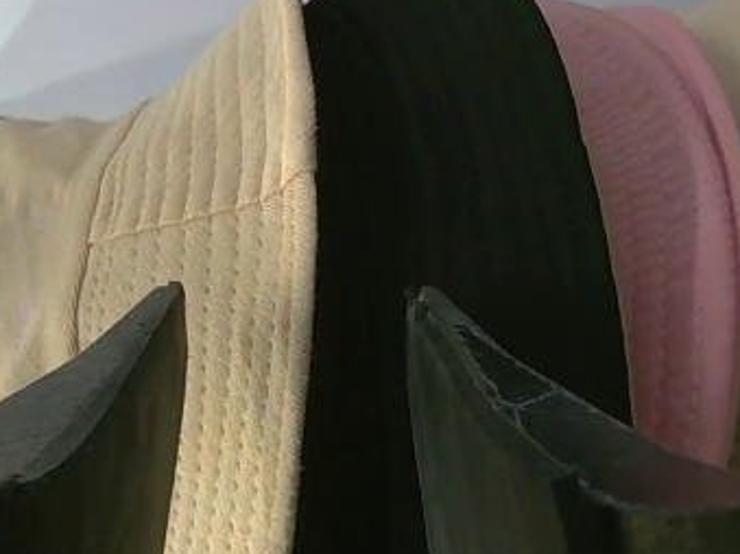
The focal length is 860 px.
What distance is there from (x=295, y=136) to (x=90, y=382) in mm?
84

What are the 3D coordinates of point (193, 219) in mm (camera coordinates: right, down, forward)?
(-38, -12, 180)

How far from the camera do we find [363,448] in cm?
17.1

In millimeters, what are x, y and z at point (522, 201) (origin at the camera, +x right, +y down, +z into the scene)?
(31, -16, 178)

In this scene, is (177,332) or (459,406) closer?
(459,406)

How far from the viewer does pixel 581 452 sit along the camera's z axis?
0.272 feet

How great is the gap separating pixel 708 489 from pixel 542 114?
0.124 metres

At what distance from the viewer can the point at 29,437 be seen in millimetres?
82

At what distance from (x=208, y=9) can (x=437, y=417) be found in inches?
30.01

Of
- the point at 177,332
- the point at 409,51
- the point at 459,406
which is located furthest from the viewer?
the point at 409,51

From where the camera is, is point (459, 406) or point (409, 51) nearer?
point (459, 406)

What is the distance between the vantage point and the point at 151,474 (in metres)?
0.113

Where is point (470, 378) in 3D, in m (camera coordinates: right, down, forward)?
(0.012, 0.012, 0.104)

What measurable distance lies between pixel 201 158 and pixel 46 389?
9.7 cm

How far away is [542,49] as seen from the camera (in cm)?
18.9

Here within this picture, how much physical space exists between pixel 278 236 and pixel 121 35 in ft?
2.548

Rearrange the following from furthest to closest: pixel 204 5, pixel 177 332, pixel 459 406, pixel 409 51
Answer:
pixel 204 5 > pixel 409 51 > pixel 177 332 > pixel 459 406

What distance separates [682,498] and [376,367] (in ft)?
0.355

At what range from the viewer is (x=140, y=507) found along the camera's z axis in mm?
106

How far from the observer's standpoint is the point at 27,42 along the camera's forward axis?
889mm

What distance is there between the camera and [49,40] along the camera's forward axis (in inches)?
34.65

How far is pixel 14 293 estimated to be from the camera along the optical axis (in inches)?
7.79
